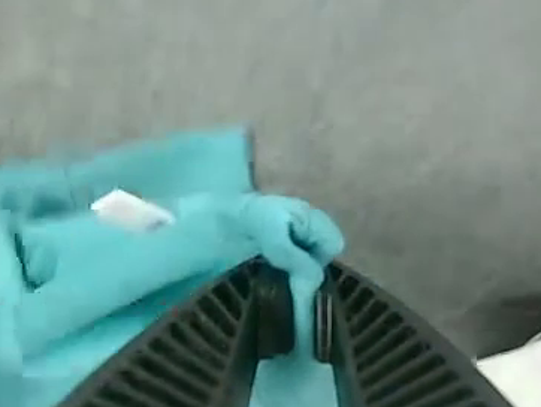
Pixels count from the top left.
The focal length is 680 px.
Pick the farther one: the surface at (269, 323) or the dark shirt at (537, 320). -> the dark shirt at (537, 320)
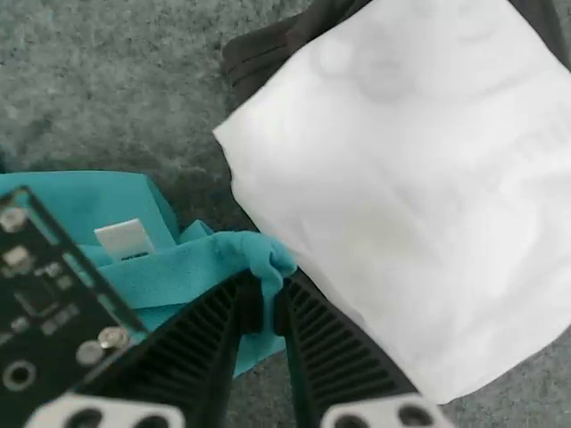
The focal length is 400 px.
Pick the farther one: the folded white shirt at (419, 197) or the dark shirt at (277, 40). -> the dark shirt
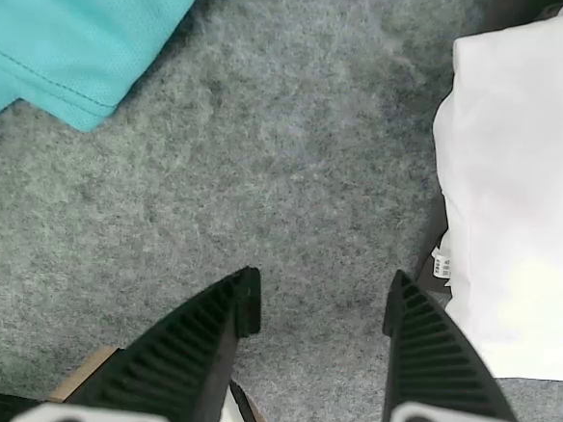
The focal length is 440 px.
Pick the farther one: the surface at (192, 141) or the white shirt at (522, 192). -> the surface at (192, 141)
